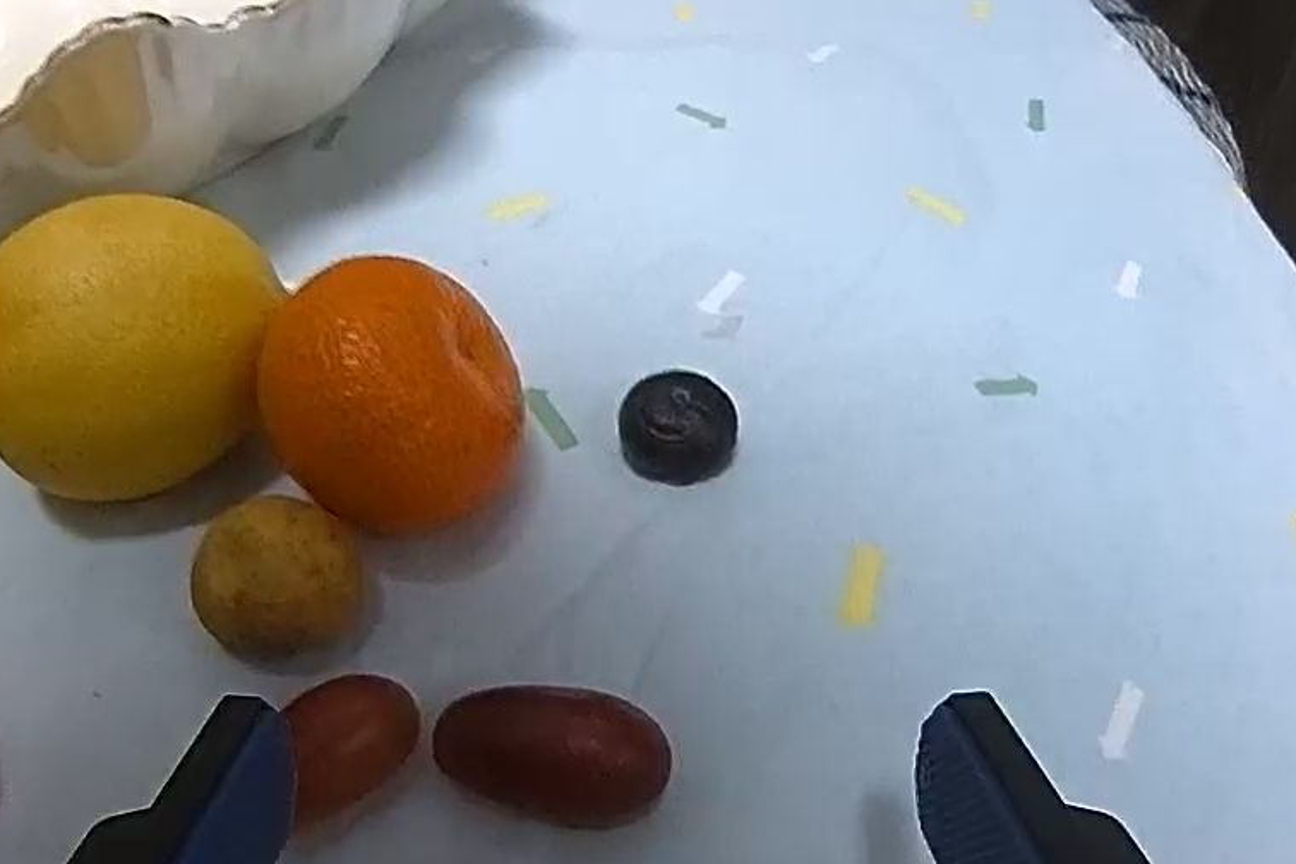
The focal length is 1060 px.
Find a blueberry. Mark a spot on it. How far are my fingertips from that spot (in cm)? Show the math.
Where the fingertips would meet: pixel (611, 717), depth ~ 12.9 cm
Blueberry: pixel (678, 426), depth ~ 18.1 cm
Forward = object depth - fingertip depth = 18.1 - 12.9 = 5.2 cm
Right of the fingertips ~ 1.2 cm
Down from the fingertips ~ -3.7 cm
Straight-line distance = sqrt(forward**2 + right**2 + down**2) = sqrt(5.2**2 + 1.2**2 + (-3.7)**2) = 6.5 cm
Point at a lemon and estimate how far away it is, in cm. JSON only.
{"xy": [107, 324], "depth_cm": 15.5}
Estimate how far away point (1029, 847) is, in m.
0.080
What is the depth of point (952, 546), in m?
0.173
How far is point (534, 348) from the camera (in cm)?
20.8
